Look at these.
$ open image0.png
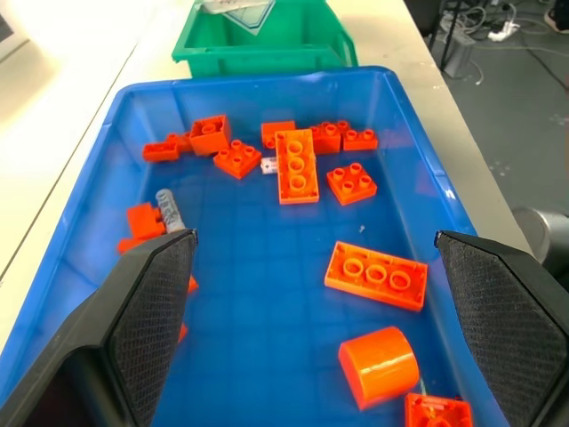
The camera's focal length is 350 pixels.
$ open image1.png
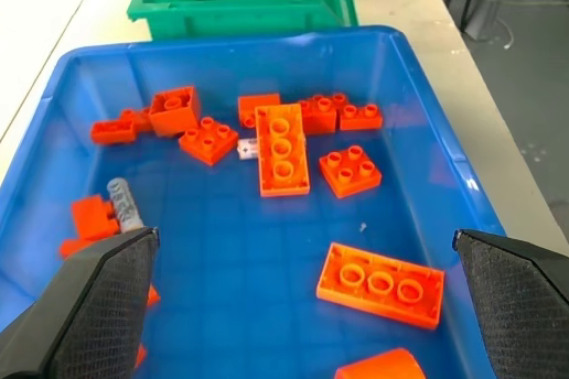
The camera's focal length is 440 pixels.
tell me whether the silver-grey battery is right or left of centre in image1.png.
Left.
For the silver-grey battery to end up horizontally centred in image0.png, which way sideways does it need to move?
Right.
